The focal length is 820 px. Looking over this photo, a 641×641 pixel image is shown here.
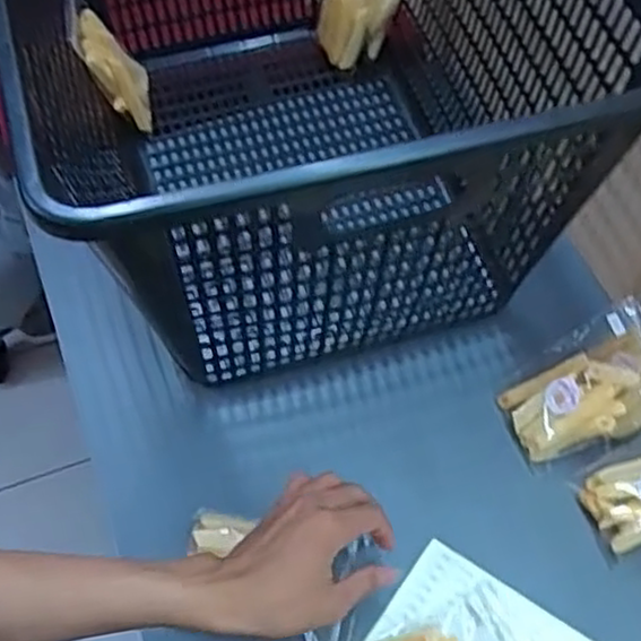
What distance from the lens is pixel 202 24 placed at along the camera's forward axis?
96.2cm

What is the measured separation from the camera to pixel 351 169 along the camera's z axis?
0.457 metres

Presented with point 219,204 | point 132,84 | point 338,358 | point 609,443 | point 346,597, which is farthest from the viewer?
point 132,84

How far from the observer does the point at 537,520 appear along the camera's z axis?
673 millimetres

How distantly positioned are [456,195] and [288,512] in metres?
0.246

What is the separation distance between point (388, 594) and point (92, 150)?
52.0cm

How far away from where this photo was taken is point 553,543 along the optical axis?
2.170 ft

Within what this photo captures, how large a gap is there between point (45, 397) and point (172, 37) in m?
1.040

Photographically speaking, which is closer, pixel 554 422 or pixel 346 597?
pixel 346 597

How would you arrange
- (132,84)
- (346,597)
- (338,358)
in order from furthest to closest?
1. (132,84)
2. (338,358)
3. (346,597)

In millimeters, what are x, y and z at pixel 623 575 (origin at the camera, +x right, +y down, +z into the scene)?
(240, 203, 633)

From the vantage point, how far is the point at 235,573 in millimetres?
534

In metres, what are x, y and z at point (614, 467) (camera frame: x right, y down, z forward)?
(0.240, 0.120, 0.658)

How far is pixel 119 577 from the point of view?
0.511 metres

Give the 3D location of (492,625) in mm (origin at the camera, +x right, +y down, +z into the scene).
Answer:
(132, 234, 610)

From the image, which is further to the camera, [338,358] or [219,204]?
[338,358]

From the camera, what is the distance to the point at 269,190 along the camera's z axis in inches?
18.01

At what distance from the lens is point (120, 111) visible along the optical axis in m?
0.894

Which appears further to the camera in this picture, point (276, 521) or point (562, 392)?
point (562, 392)

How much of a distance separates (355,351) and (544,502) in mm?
213

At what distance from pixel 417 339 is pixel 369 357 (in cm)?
4.9

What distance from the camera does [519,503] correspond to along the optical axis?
0.682 m

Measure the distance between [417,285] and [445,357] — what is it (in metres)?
0.144
